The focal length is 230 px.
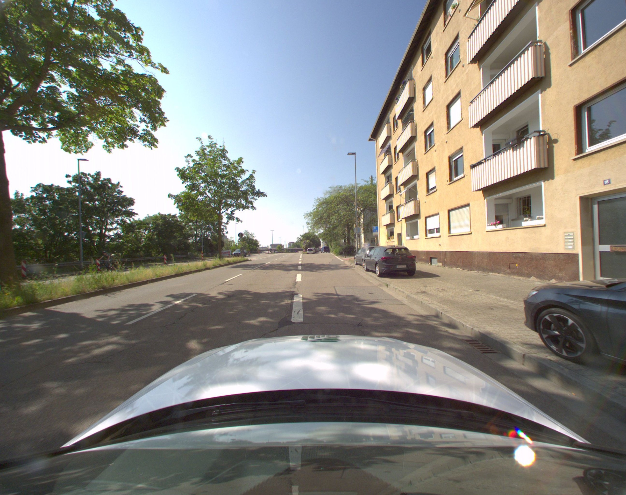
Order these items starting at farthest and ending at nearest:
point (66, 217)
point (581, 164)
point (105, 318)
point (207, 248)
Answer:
point (207, 248) → point (66, 217) → point (581, 164) → point (105, 318)

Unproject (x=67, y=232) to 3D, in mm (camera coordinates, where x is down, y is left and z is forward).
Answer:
(-1311, 23724, 22265)

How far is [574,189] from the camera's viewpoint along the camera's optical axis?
21.2 ft

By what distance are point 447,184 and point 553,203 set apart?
619 cm

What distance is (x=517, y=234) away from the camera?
843cm

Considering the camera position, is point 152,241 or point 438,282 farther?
point 152,241

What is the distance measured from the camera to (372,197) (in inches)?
1522

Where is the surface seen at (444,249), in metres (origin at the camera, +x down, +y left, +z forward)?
(0.20, -7.33, 13.50)

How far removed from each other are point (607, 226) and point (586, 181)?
192 cm

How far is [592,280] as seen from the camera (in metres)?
2.87

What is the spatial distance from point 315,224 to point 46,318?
3673cm

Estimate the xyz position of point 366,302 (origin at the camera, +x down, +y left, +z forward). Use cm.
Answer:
(153, -138, 653)

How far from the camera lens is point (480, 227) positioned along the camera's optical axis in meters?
10.3

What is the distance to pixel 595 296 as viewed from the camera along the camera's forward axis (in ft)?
8.49

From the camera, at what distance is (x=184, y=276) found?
42.9 ft

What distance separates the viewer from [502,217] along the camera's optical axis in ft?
34.6

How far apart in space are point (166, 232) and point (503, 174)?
4143 centimetres

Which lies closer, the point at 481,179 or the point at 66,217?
the point at 481,179

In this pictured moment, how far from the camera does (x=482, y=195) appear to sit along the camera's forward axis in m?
10.2

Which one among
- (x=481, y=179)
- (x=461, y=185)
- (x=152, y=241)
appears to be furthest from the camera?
(x=152, y=241)

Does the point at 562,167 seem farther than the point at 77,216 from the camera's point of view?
No

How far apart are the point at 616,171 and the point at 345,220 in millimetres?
36777

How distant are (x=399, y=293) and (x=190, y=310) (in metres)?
6.25
